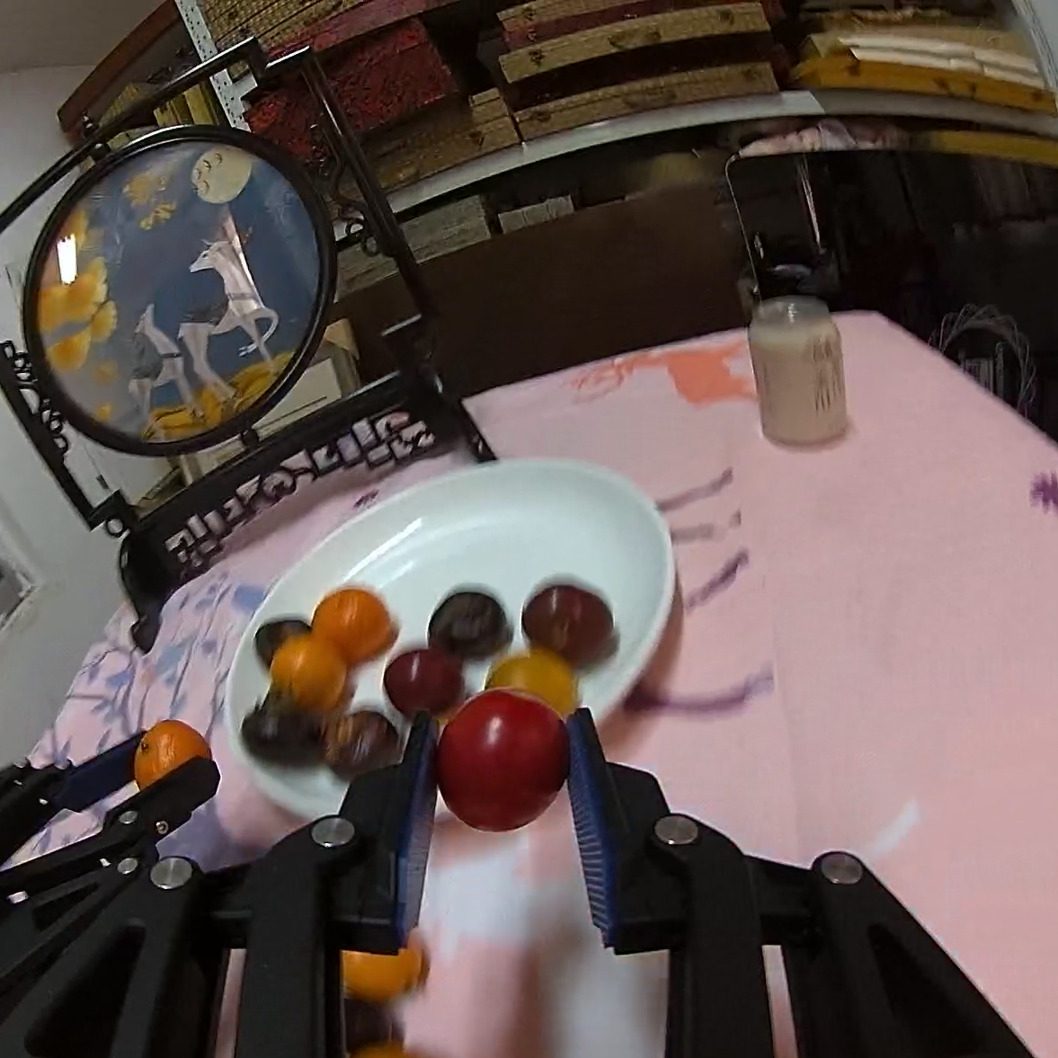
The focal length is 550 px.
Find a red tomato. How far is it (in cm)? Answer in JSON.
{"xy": [502, 760], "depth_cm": 11.1}
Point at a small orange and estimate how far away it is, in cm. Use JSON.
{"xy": [172, 740], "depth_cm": 18.3}
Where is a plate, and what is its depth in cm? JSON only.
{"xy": [502, 529], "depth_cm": 35.4}
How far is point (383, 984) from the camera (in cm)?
15.2
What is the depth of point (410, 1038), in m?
0.147
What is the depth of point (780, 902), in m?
0.063
